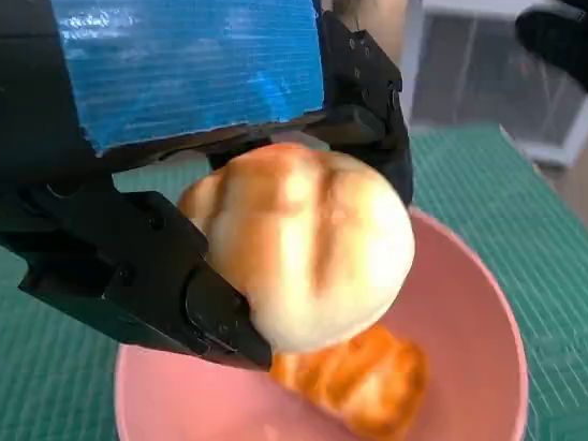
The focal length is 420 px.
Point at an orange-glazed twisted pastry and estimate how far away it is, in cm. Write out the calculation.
Position in the image: (359, 382)
Endpoints: (330, 413), (380, 325)
Size in the image = sqrt((380 - 330)^2 + (413 - 325)^2) = 101 px
Real size: about 5.4 cm
Distance = focal length * real size / size in the image = 420 * 5.4 / 101 = 22.5 cm
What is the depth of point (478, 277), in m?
0.236
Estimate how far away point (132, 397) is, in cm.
18.8
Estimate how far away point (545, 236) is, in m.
0.362
